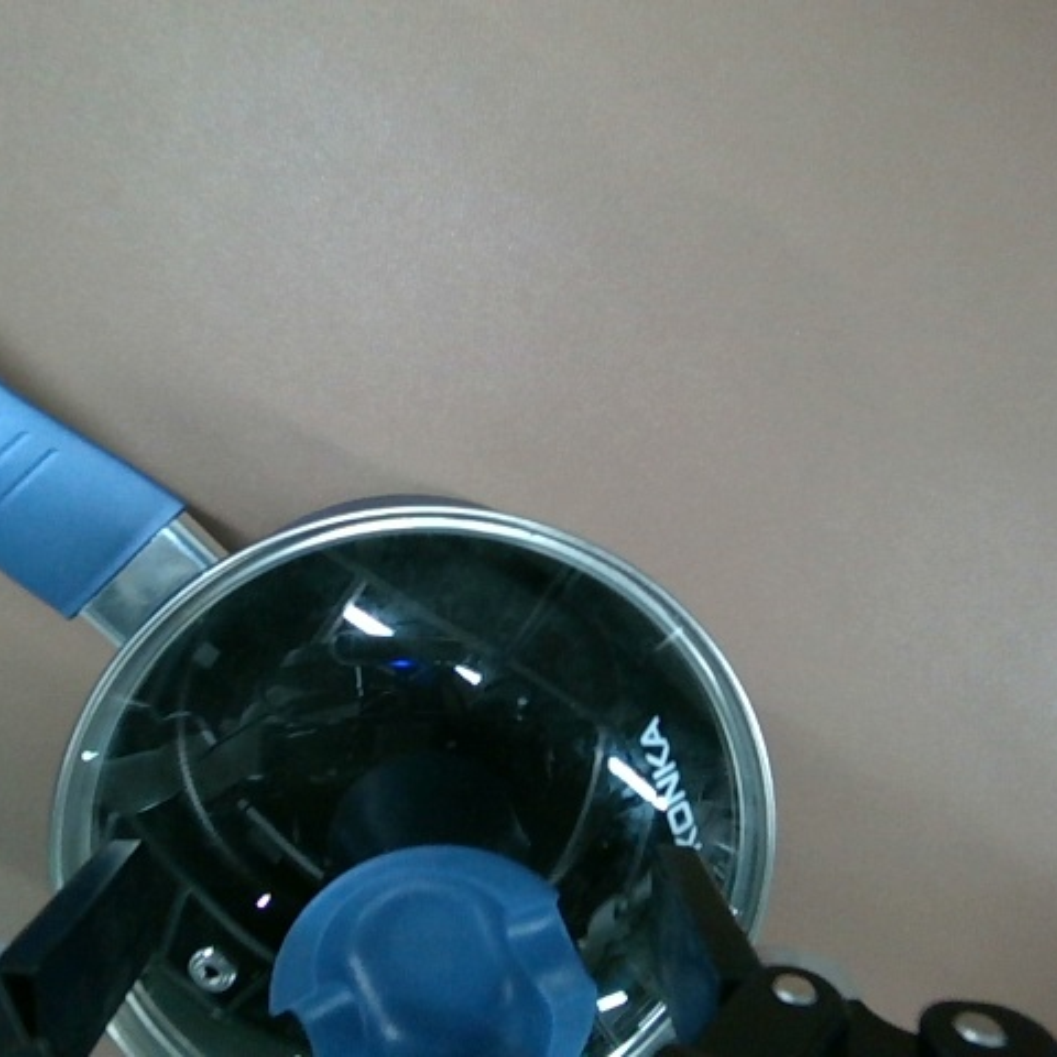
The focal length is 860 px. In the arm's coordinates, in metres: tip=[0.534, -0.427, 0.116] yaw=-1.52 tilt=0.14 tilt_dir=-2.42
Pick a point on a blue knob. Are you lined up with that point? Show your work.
Blue knob: pixel (434, 952)
Spot straight below the gripper: (404, 860)
Error right in the picture ≈ 0.005 m
Error up in the picture ≈ -0.005 m
Picture right, in the arm's axes = (cos(yaw), sin(yaw)) = (cos(-1.52), sin(-1.52)) = (0.051, -0.999)
Picture up, in the arm's axes = (-sin(yaw), cos(yaw)) = (0.999, 0.051)
Move = error right × picture right + error up × picture up = 0.005 × (0.051, -0.999) + (-0.005) × (0.999, 0.051) = (-0.005, -0.005) m
Goal = tip + move = (0.534, -0.427) + (-0.005, -0.005) = (0.529, -0.432) m
Length of the move = √((-0.005)² + (-0.005)²) = 0.007 m
Lined up (within 0.02 m)? 0.007 < 0.02, so yes
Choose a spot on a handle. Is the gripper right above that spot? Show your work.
Handle: pixel (18, 485)
Spot straight below the gripper: (404, 860)
Error right in the picture ≈ -0.079 m
Error up in the picture ≈ 0.071 m
Picture right, in the arm's axes = (cos(yaw), sin(yaw)) = (cos(-1.52), sin(-1.52)) = (0.051, -0.999)
Picture up, in the arm's axes = (-sin(yaw), cos(yaw)) = (0.999, 0.051)
Move = error right × picture right + error up × picture up = -0.079 × (0.051, -0.999) + 0.071 × (0.999, 0.051) = (0.067, 0.083) m
Goal = tip + move = (0.534, -0.427) + (0.067, 0.083) = (0.601, -0.344) m
Length of the move = √(0.067² + 0.083²) = 0.107 m
Lined up (within 0.02 m)? 0.107 ≥ 0.02, so no
